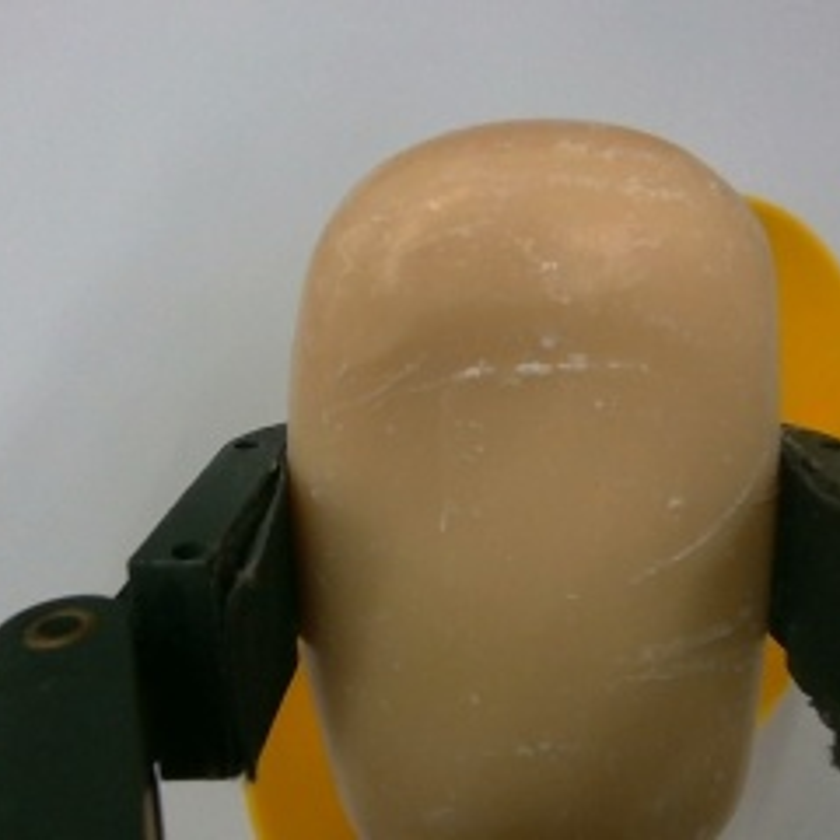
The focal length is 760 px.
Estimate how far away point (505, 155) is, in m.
0.077
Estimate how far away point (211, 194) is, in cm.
21.1
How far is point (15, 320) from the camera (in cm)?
20.7
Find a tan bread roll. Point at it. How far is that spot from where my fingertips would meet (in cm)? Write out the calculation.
Where the fingertips would meet: pixel (534, 470), depth ≈ 11.4 cm
Tan bread roll: pixel (533, 400), depth ≈ 7.5 cm
Forward = object depth − fingertip depth = 7.5 − 11.4 = -3.9 cm
Right of the fingertips ≈ -0.3 cm
Down from the fingertips ≈ -0.9 cm
Distance = √(forward² + right² + down²) = √((-3.9)² + (-0.3)² + (-0.9)²) = 4.0 cm
